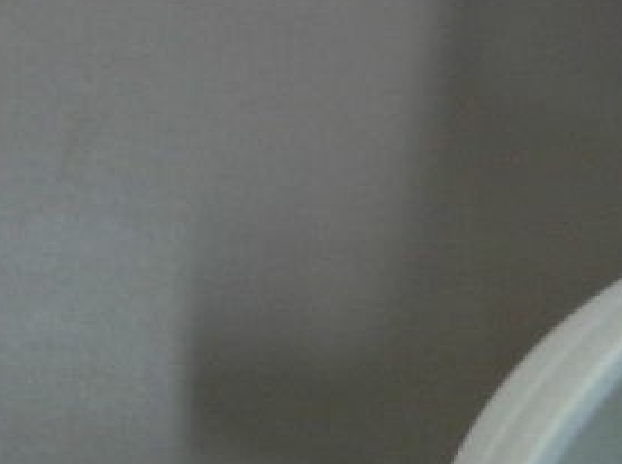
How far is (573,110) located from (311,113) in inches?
2.09

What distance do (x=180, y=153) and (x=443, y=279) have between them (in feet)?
0.193

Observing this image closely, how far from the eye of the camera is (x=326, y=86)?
20.8cm

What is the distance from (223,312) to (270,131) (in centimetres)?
3.8

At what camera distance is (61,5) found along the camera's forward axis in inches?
8.06

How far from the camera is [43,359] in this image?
0.210 m

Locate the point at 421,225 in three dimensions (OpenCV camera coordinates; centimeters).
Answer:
(2.2, -0.1, 21.1)

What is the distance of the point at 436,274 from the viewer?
8.33 inches

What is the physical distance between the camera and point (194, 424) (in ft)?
0.695

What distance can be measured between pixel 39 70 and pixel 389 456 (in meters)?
0.105

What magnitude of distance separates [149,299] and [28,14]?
6.0 centimetres

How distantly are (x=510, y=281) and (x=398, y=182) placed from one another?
0.031 m

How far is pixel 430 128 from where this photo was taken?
0.209 metres

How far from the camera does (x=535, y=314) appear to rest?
0.213m

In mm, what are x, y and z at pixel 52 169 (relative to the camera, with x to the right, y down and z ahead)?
(-51, -12, 208)

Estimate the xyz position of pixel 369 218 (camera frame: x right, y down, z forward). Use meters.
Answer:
(0.012, -0.003, 0.210)

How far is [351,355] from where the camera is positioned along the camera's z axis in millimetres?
212

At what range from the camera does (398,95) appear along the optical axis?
0.684 ft
